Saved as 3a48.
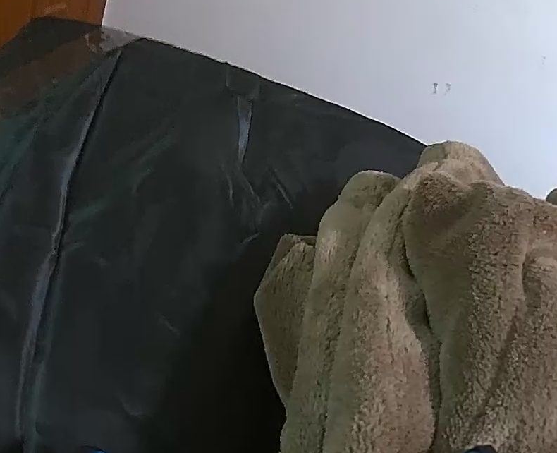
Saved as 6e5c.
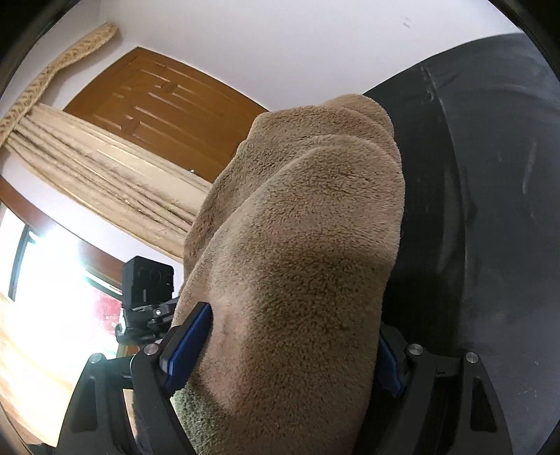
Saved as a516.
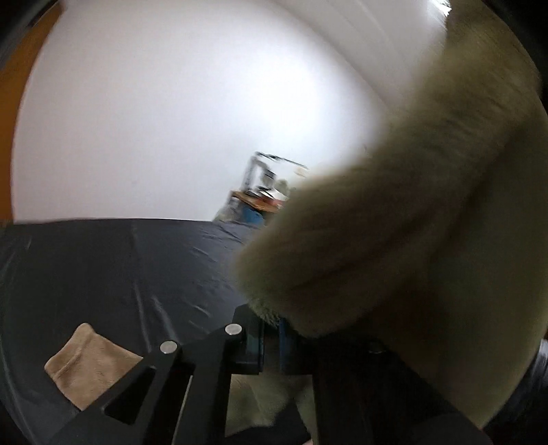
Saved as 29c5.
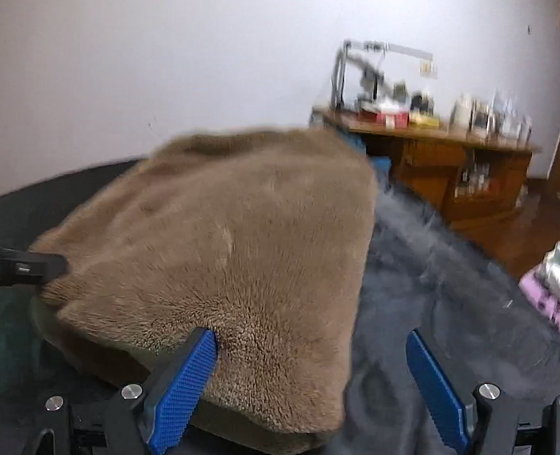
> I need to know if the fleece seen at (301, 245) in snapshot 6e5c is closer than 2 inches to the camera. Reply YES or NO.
NO
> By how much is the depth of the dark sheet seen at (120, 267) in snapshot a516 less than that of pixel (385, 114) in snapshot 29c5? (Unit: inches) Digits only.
36.9
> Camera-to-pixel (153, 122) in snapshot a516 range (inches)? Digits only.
46.3
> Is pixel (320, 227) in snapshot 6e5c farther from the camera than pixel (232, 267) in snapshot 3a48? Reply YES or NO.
NO
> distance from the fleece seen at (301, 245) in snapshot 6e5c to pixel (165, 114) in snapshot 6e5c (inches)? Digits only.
58.2
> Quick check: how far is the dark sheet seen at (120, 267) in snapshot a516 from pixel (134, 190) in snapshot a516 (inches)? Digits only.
46.9
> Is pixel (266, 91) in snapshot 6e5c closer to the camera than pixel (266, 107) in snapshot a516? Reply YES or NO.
YES
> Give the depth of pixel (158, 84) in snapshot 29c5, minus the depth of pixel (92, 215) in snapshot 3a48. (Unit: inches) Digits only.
41.1
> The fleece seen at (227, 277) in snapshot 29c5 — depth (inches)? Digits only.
4.9
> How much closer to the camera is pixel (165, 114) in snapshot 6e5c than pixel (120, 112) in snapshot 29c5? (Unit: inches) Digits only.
8.4
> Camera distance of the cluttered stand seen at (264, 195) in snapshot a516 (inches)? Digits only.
78.1
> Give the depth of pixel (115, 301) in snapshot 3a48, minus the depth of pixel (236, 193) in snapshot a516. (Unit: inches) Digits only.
-67.5
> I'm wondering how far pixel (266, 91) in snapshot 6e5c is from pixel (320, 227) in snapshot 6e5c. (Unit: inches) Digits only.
57.6
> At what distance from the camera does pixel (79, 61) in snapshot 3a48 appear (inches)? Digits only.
13.6
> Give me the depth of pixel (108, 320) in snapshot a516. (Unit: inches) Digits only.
10.2
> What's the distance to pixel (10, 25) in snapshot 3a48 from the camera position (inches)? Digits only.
34.6
